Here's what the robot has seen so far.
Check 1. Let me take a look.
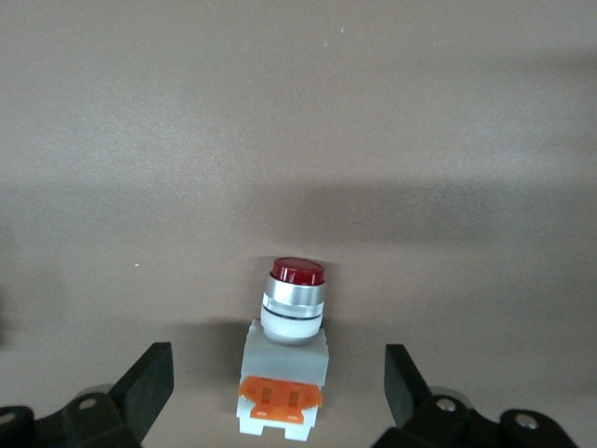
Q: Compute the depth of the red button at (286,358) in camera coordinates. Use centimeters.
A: Its depth is about 15.6 centimetres.
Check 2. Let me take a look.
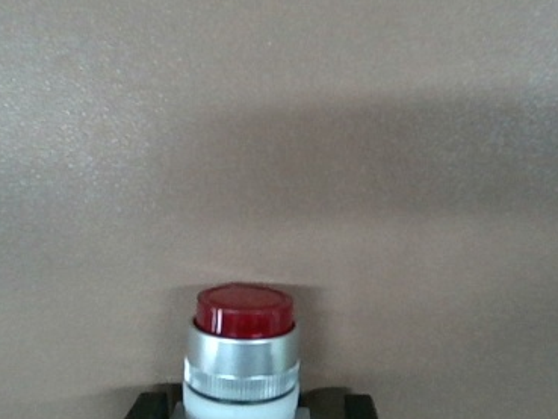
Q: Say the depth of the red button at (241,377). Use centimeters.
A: 13.2 centimetres, roughly.
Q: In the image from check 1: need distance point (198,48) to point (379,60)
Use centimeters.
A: Around 8.4 centimetres, point to point.
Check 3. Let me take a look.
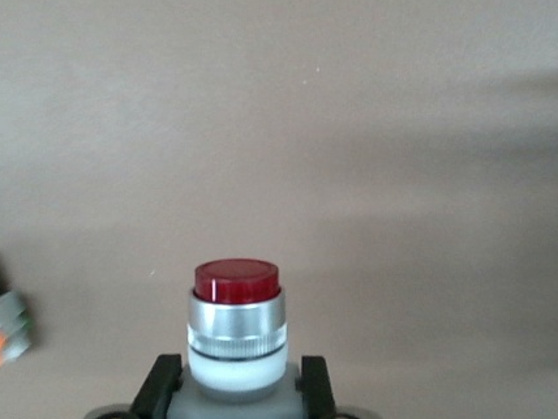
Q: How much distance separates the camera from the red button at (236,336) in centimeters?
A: It's roughly 13.1 centimetres from the lens.
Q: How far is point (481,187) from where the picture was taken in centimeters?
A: It's roughly 28.3 centimetres from the lens.
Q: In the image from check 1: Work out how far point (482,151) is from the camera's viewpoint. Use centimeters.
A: About 17.2 centimetres from the camera.
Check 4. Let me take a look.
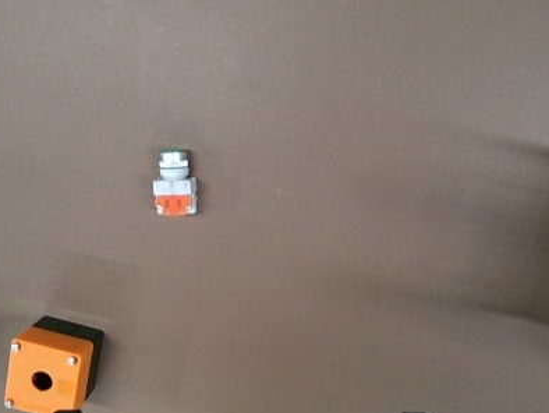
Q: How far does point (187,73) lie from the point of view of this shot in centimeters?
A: Close to 53.0 centimetres.
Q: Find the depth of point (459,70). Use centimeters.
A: Around 51.4 centimetres.
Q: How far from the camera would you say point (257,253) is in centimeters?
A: Somewhere near 55.6 centimetres.
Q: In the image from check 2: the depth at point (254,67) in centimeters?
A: Point (254,67) sits about 14.8 centimetres away.
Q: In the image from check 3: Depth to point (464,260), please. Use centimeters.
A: The depth is 28.9 centimetres.
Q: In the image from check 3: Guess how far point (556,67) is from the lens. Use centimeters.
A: I'd say 27.2 centimetres.
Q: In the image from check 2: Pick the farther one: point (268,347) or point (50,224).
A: It would be point (50,224).
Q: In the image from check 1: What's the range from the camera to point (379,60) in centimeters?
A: Approximately 16.6 centimetres.
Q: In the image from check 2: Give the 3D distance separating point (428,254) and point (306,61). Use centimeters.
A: About 5.9 centimetres, straight-line.
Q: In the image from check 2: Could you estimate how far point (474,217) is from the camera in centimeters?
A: About 15.2 centimetres from the camera.
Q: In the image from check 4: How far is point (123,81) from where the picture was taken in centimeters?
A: Maybe 53.5 centimetres.
